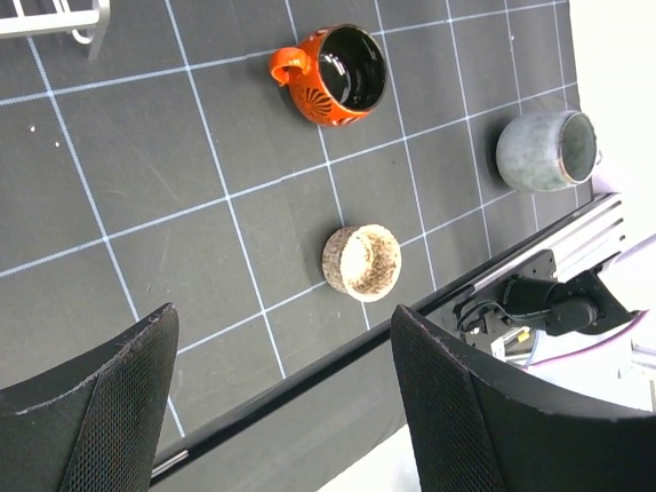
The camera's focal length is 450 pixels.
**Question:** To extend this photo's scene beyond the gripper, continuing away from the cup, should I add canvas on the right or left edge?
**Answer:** Left.

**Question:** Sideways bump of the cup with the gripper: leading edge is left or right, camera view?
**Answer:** Right.

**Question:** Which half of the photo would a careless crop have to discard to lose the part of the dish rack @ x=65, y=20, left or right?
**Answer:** Left.

